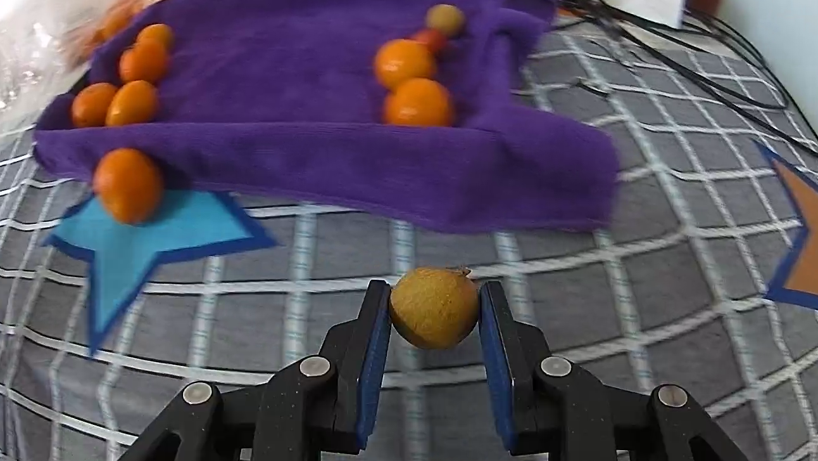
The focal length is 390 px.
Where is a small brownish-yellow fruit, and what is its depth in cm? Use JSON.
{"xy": [435, 304], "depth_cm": 10.1}
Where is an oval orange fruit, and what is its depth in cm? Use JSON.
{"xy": [418, 100], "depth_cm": 17.5}
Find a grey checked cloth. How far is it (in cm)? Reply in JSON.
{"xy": [647, 300], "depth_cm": 13.6}
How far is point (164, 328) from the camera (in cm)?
12.9
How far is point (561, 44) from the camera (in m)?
0.258
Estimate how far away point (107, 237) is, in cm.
15.6
